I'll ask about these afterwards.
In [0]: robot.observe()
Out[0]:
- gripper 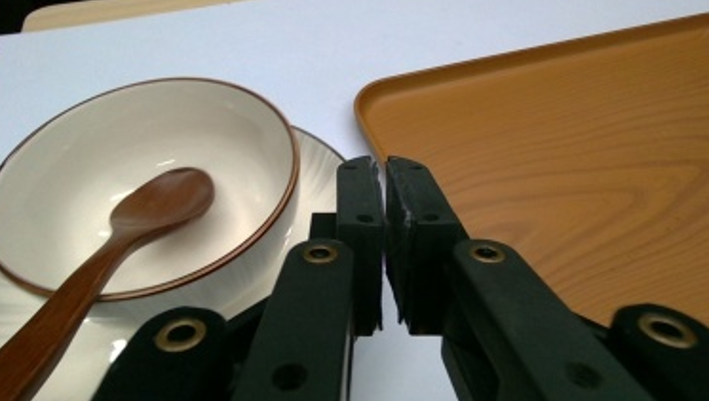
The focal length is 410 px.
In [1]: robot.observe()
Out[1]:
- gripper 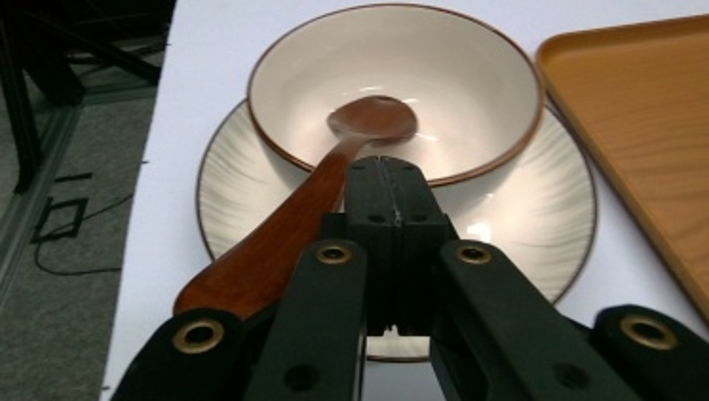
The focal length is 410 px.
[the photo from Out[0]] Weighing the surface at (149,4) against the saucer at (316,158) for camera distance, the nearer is the saucer at (316,158).
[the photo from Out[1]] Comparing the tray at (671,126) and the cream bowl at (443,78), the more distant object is the tray.
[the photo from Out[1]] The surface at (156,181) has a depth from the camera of 23.1 cm.
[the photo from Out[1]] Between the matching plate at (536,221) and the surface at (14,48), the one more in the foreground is the matching plate at (536,221).
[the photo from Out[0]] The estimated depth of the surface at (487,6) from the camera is 39.9 cm.
